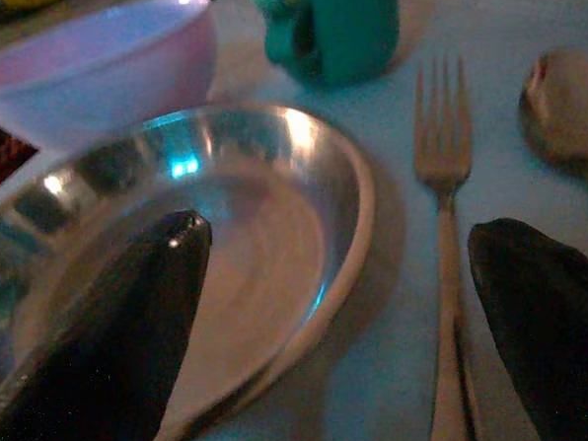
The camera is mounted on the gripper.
### From the camera, how far is point (266, 314)? I need it in metres.
about 0.139 metres

### What's the straight distance from point (266, 314) over to point (117, 393)? I need it in metres.
about 0.078 metres

### What depth would a depth sensor at the camera report for point (365, 378)? I need it in metres.
about 0.113 metres

### Could you tell me how far apart point (279, 99) and point (399, 355) really are? I need it in metres.
about 0.181 metres

### Is point (141, 271) in excess of 0.047 metres from the lens?
yes

